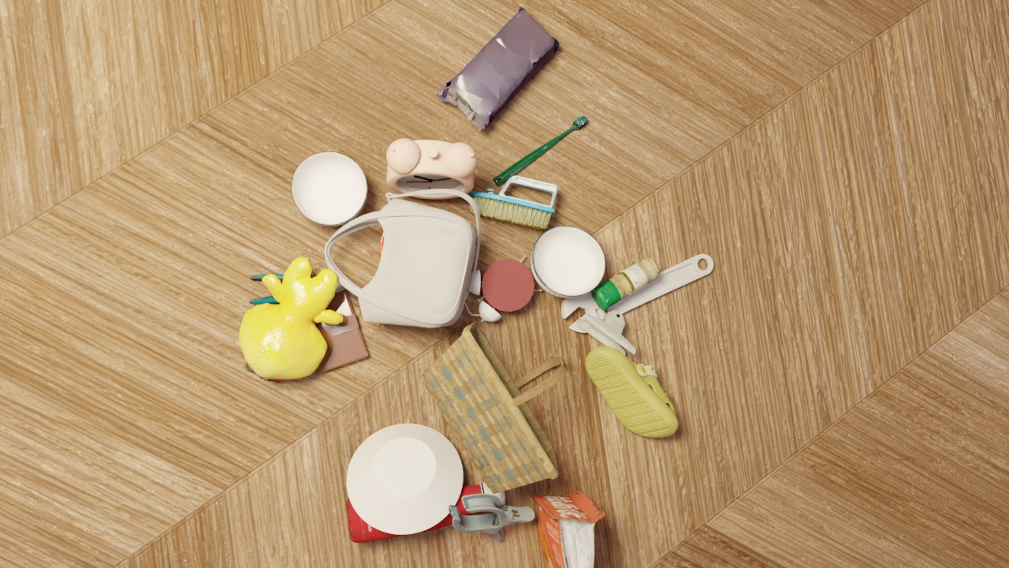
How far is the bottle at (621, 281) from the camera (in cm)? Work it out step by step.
Edge pixels: (595, 302), (655, 263)
Real size across the line of sight ≈ 11.5 cm
Apparent size = √((655 − 595)² + (302 − 263)²) = 72 px
Focal length ≈ 720 px
Depth = focal length × real size ÷ apparent size = 720 × 11.5 ÷ 72 = 115.0 cm
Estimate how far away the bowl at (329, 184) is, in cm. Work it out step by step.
Edge pixels: (291, 188), (367, 188)
Real size across the line of sight ≈ 11.8 cm
Apparent size = 367 − 291 = 76 px
Depth = focal length × real size ÷ apparent size = 720 × 11.8 ÷ 76 = 111.8 cm
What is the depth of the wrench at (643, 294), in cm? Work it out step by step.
Edge pixels: (562, 317), (715, 265)
Real size across the line of sight ≈ 26.7 cm
Apparent size = √((715 − 562)² + (317 − 265)²) = 162 px
Depth = focal length × real size ÷ apparent size = 720 × 26.7 ÷ 162 = 118.7 cm
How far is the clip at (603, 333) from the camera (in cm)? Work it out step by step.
Edge pixels: (571, 324), (636, 351)
Real size across the line of sight ≈ 11.3 cm
Apparent size = √((636 − 571)² + (351 − 324)²) = 70 px
Depth = focal length × real size ÷ apparent size = 720 × 11.3 ÷ 70 = 116.2 cm
